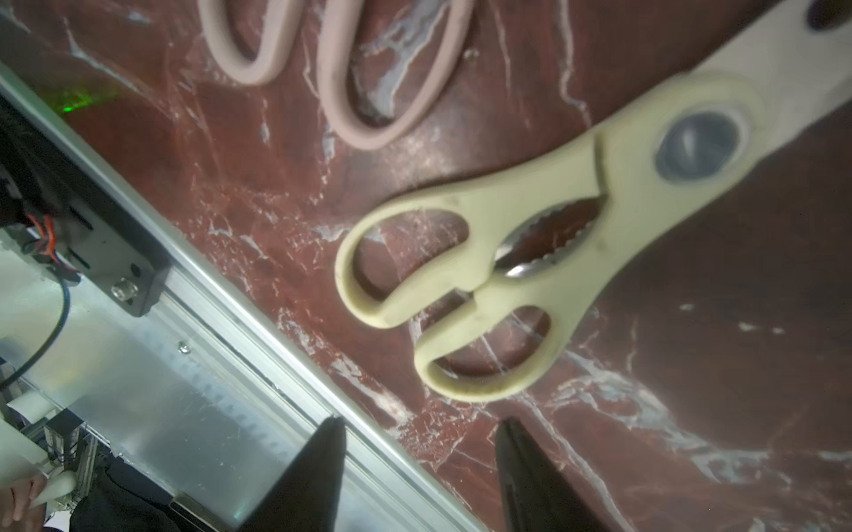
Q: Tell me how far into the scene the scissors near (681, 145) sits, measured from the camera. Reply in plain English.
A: About 0.062 m.
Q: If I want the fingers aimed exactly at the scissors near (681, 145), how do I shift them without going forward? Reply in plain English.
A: Move the gripper 0.054 m right and 0.080 m up.
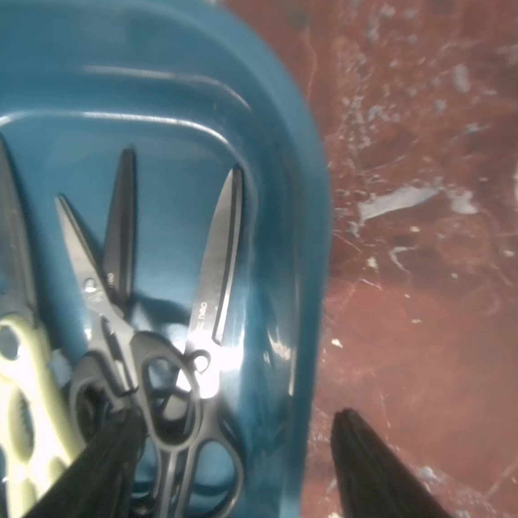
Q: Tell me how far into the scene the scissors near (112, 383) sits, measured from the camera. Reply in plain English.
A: About 0.136 m.
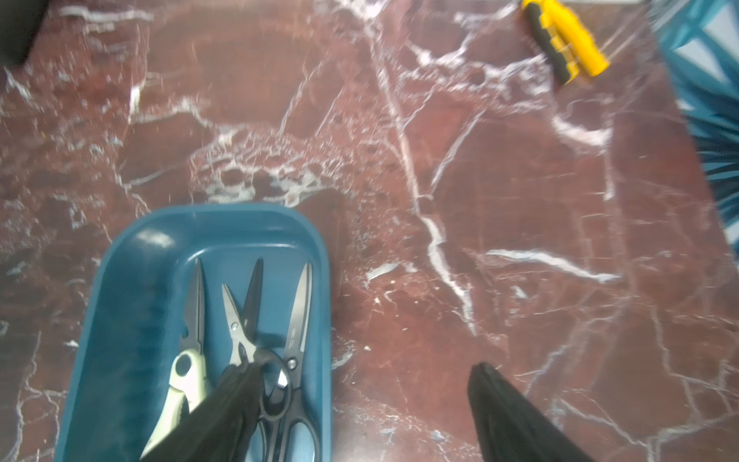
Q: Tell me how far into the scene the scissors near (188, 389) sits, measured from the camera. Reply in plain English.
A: About 0.208 m.
